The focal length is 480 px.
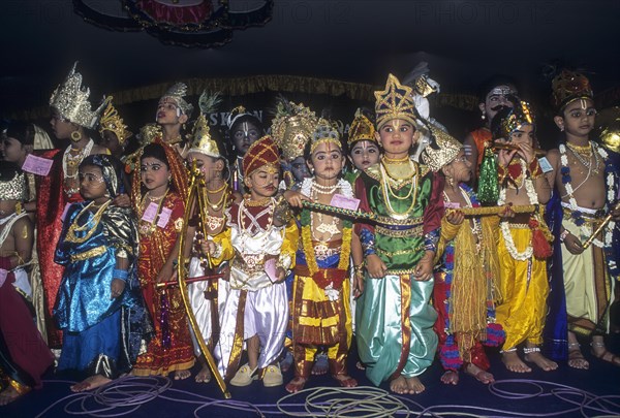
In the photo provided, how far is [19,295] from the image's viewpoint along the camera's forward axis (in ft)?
12.1

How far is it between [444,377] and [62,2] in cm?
540

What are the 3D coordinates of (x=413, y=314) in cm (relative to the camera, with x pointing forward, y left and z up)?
(343, -74, -75)

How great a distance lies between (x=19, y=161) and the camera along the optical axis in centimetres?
433

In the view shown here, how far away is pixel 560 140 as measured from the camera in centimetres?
429

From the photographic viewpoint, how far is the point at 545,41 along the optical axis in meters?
6.34

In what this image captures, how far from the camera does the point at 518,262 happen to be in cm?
373

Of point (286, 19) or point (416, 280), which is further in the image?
point (286, 19)

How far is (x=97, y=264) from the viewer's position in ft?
11.6

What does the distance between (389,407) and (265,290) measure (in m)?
1.18

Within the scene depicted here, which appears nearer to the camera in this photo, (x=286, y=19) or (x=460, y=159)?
(x=460, y=159)

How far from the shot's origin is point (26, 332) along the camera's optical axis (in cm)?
361

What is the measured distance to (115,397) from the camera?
3.35m

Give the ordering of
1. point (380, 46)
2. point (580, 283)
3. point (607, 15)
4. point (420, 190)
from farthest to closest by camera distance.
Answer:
1. point (380, 46)
2. point (607, 15)
3. point (580, 283)
4. point (420, 190)

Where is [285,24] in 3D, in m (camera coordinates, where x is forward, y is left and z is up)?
(6.01, 0.30, 2.31)

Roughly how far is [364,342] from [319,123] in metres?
1.64

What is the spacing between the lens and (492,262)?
370 centimetres

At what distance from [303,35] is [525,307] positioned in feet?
14.5

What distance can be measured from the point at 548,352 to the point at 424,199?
5.71ft

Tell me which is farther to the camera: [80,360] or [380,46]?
[380,46]

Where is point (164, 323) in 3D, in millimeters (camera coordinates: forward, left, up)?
(3682, 1109, -876)

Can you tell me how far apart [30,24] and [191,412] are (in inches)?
203

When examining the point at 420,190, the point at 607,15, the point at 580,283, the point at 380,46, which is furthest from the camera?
the point at 380,46
